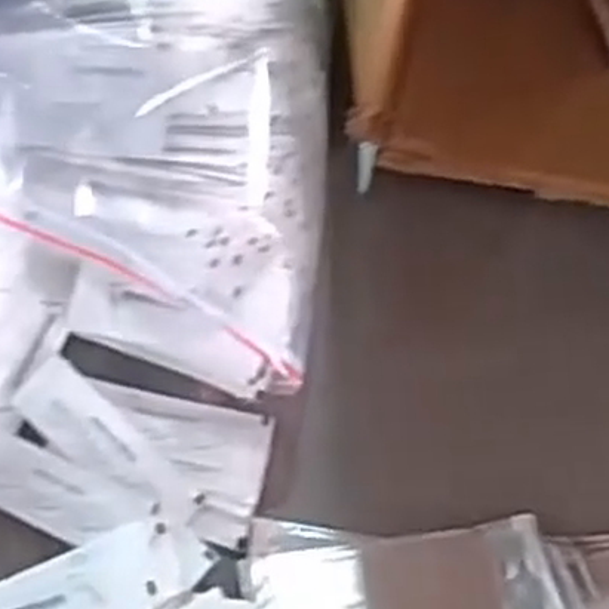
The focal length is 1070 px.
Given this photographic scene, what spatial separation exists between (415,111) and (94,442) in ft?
0.914

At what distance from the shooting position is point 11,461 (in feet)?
1.532

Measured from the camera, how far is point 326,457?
482 mm

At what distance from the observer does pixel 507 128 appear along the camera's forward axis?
0.618m

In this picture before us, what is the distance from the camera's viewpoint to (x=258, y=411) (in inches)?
19.10

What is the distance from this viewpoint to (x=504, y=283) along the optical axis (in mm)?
510

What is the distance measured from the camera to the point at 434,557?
464 mm

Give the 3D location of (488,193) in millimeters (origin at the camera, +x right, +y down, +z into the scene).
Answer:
(86, -54, 529)

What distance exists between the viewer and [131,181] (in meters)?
0.448

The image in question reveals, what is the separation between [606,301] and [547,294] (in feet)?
0.086

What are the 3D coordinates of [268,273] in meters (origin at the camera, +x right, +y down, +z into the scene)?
(-0.016, -0.013, 0.462)

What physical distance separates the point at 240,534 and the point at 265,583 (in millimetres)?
23

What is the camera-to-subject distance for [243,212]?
0.445 metres

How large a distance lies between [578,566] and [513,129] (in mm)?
254

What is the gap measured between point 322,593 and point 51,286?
0.176 m

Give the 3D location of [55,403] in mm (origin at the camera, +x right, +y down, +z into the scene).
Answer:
(-110, 44, 472)

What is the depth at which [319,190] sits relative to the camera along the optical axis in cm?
50.9

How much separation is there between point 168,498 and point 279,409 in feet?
0.210
